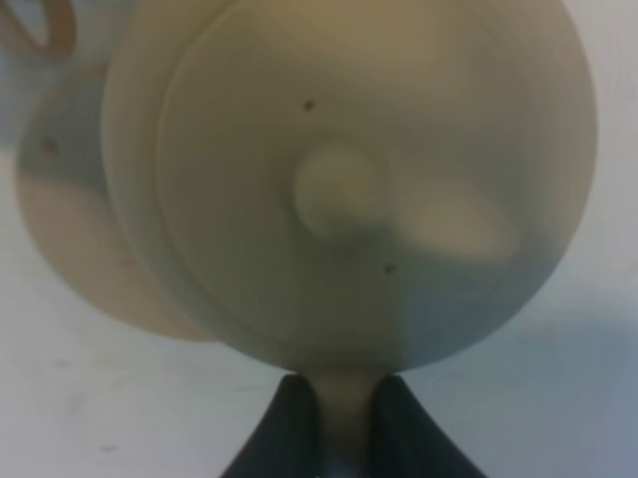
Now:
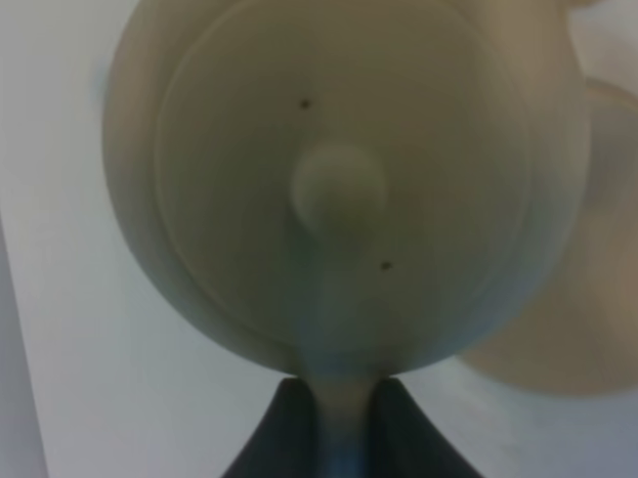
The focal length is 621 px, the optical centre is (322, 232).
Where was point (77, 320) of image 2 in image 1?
out of view
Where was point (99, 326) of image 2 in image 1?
out of view
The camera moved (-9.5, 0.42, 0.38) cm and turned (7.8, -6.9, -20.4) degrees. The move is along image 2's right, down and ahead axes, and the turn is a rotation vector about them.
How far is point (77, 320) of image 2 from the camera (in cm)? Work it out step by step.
Same point in image 1: out of view, so can't triangulate
Estimated depth ≈ 30.9 cm
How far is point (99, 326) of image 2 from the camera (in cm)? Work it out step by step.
Same point in image 1: out of view, so can't triangulate
Estimated depth ≈ 30.4 cm
